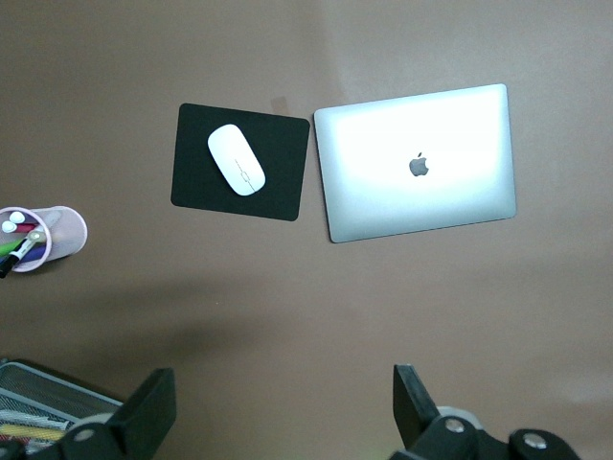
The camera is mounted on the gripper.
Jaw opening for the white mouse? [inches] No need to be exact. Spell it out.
two inches
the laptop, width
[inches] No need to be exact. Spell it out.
eight inches
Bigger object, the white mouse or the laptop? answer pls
the laptop
